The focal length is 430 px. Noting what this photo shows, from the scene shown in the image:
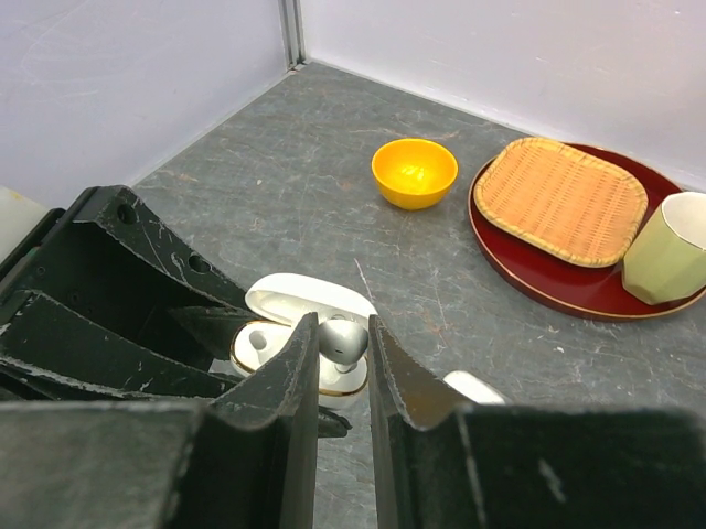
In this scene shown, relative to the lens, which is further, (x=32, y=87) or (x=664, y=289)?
(x=32, y=87)

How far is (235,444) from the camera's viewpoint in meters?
0.041

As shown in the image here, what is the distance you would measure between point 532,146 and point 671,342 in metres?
0.315

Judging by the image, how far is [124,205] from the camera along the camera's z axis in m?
0.158

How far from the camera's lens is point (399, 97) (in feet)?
2.510

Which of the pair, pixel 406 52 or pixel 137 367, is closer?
pixel 137 367

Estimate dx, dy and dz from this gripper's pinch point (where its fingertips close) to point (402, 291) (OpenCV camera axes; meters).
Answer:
(0.063, 0.010, 0.363)

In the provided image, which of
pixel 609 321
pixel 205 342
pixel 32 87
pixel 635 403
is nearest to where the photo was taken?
pixel 205 342

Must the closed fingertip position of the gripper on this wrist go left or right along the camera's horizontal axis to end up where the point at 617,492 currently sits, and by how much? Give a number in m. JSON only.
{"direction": "right", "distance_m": 0.021}

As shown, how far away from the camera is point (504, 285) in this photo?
1.687 feet

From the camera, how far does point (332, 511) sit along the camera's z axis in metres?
0.373

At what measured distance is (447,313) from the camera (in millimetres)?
493

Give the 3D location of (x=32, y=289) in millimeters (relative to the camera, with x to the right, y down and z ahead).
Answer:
(-102, 8, 137)

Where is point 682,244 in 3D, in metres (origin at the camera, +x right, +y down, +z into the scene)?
(0.317, -0.020, 0.407)

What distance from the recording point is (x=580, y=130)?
679 mm

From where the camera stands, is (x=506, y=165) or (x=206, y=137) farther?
(x=206, y=137)

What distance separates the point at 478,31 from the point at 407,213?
1.080 feet

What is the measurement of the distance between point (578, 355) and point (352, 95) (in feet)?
1.852

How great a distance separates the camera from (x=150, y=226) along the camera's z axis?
16.5 centimetres

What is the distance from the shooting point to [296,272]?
53.2 centimetres

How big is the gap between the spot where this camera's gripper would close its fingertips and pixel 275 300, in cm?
3.2

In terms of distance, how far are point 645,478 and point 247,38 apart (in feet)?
2.930

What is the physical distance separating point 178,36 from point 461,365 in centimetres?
64.1

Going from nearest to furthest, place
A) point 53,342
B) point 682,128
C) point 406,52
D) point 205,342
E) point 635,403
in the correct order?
point 53,342 → point 205,342 → point 635,403 → point 682,128 → point 406,52

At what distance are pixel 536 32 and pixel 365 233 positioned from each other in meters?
0.394

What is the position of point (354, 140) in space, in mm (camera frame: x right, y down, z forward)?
(6, -200, 691)

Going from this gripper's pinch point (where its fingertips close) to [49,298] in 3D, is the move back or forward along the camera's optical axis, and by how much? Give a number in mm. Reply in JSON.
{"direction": "back", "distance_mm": 19}
